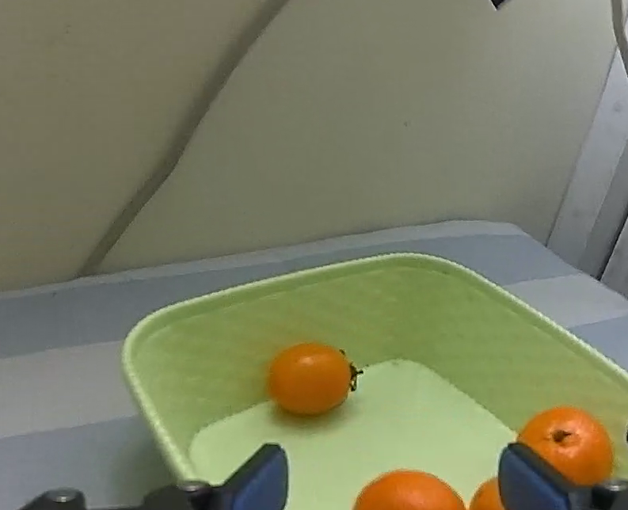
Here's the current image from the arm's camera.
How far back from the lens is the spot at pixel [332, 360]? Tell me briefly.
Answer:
Roughly 24.8cm from the viewpoint.
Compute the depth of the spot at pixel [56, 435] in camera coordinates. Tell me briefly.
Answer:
22.8cm or so.
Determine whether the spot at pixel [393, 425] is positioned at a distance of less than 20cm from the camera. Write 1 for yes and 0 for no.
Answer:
0
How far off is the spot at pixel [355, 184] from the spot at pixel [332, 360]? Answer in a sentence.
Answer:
It comes to 20.7cm.
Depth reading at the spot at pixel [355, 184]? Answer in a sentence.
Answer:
I'd say 43.0cm.
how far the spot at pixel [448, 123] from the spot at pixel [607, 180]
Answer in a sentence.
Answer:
I get 18.9cm.
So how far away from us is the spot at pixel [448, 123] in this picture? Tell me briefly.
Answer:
Somewhere near 44.0cm.
